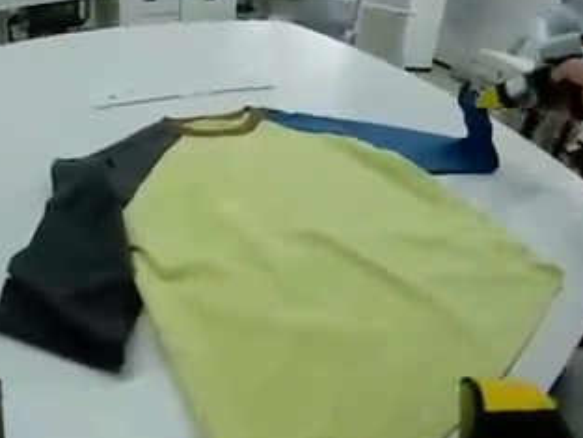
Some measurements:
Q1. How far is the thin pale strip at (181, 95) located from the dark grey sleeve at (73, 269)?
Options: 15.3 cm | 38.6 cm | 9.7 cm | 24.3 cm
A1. 38.6 cm

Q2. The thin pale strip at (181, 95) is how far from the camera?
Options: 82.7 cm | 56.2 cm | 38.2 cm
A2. 56.2 cm

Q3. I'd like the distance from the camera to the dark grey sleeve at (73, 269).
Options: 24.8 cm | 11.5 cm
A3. 24.8 cm

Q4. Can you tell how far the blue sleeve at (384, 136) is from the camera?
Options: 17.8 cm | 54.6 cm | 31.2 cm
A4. 54.6 cm

